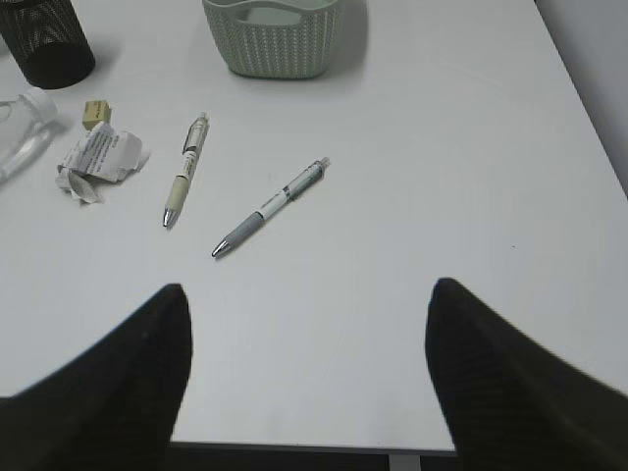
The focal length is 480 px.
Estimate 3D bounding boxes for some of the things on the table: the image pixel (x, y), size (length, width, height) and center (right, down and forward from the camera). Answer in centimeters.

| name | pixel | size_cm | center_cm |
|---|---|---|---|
| crumpled white paper | [105, 153] | [7.8, 3.5, 4.2] | [-18.8, -6.7, 43.1] |

